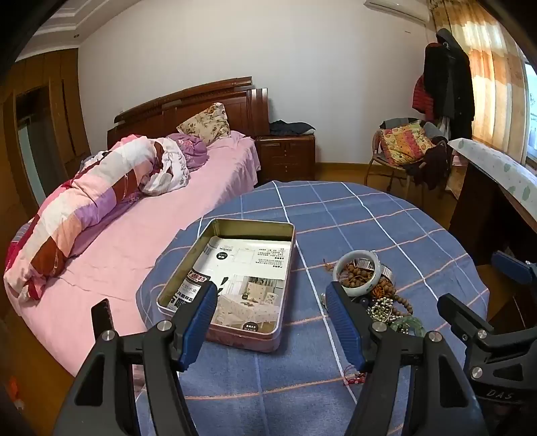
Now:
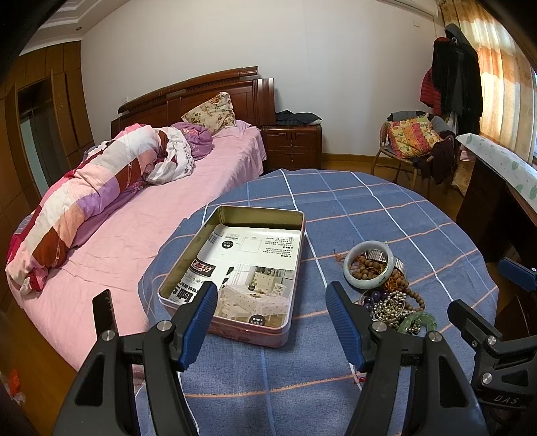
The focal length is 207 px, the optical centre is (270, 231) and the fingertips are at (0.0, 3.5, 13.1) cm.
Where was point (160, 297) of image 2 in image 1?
[158, 306]
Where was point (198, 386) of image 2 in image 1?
[196, 389]
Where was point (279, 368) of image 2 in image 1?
[272, 371]
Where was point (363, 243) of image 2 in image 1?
[352, 253]
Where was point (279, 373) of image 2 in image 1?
[272, 376]
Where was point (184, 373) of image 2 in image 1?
[183, 374]
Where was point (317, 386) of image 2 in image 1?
[308, 388]
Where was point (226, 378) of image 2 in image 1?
[222, 381]
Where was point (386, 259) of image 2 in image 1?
[373, 268]
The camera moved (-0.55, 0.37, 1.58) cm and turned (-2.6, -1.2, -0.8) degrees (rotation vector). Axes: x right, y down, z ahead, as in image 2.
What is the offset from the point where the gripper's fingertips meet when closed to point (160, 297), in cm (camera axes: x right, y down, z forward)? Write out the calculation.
Match in image 1: (158, 306)
Lens distortion: too large to triangulate
Depth by eye ≈ 19.5 cm
Right of the camera ≈ -12.1 cm
Down from the camera ≈ 7.2 cm
From the fingertips = (right, down, depth) - fingertips = (-12.1, 7.2, 19.5) - (0.0, 3.5, 13.1) = (-12.1, 3.7, 6.4) cm
Between the fingers? no
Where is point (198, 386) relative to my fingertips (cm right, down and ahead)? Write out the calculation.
Match in image 1: (196, 389)
Lens distortion: too large to triangulate
Depth by eye ≈ 15.2 cm
Right of the camera ≈ -7.1 cm
Down from the camera ≈ 15.2 cm
From the fingertips = (right, down, depth) - fingertips = (-7.1, 15.2, 15.2) - (0.0, 3.5, 13.1) = (-7.1, 11.7, 2.1) cm
Between the fingers? no
